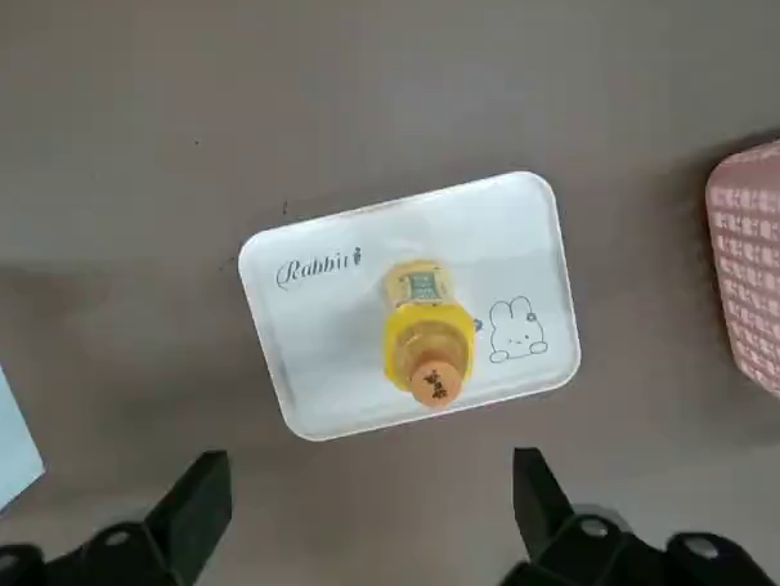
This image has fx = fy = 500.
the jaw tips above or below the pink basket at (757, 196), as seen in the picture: below
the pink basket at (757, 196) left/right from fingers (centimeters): right: 28
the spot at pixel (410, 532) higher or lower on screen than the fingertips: lower
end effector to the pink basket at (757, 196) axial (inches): 10
